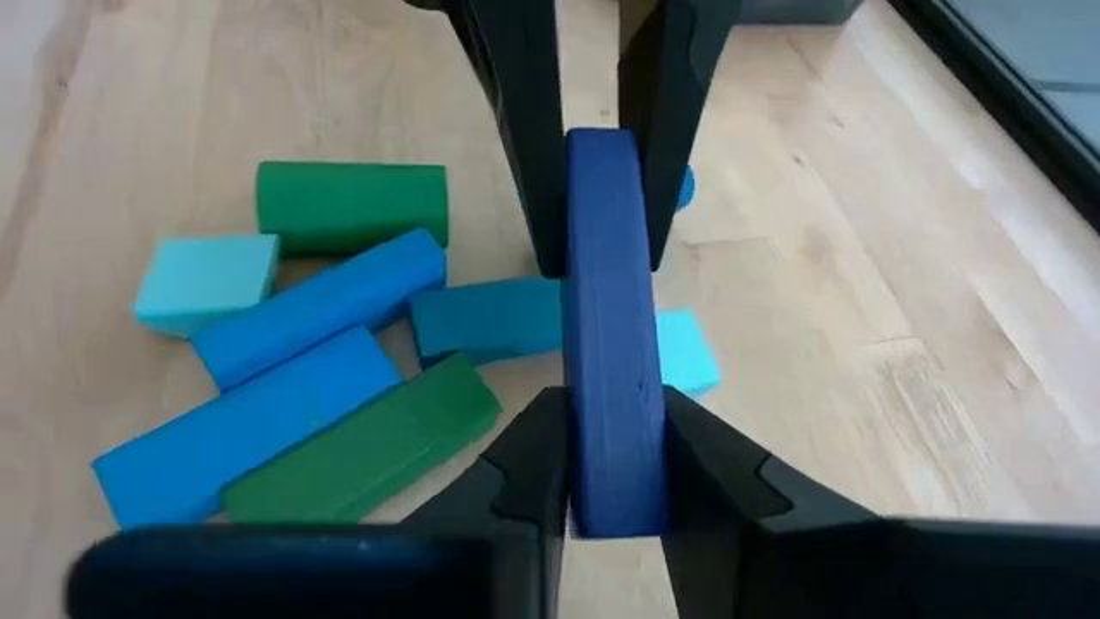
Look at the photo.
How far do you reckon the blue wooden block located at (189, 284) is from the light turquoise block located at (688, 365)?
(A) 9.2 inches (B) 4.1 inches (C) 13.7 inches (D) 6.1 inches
D

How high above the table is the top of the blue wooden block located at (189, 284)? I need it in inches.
0.7 inches

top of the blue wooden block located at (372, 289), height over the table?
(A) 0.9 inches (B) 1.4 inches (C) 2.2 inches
A

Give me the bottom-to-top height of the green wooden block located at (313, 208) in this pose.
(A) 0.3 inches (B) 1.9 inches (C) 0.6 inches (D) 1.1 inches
D

